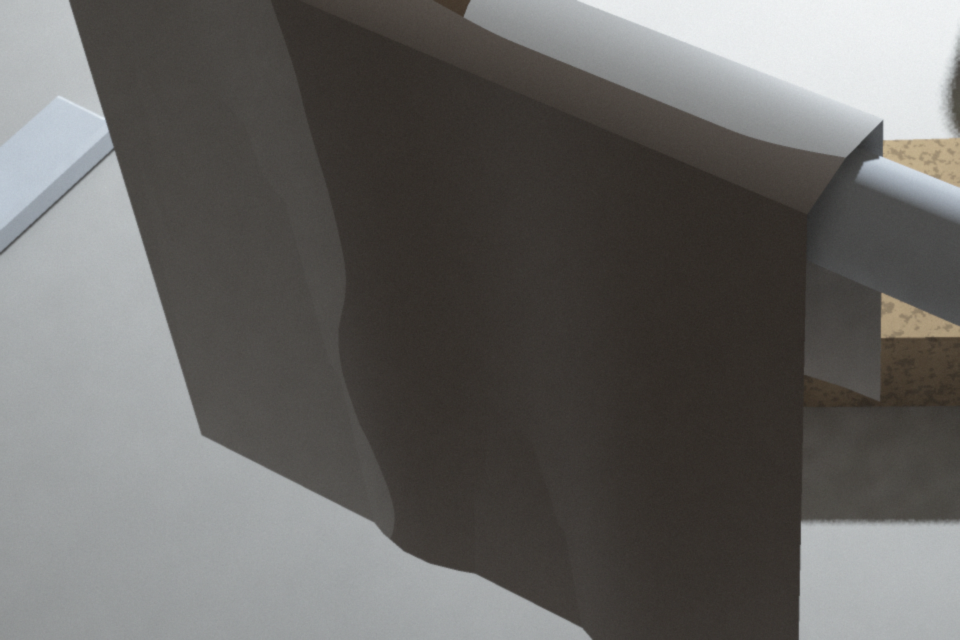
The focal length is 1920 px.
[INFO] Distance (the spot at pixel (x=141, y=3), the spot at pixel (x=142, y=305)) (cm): 24.3
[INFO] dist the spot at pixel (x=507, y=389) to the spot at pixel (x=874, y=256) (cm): 12.7
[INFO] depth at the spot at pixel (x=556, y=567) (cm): 48.1
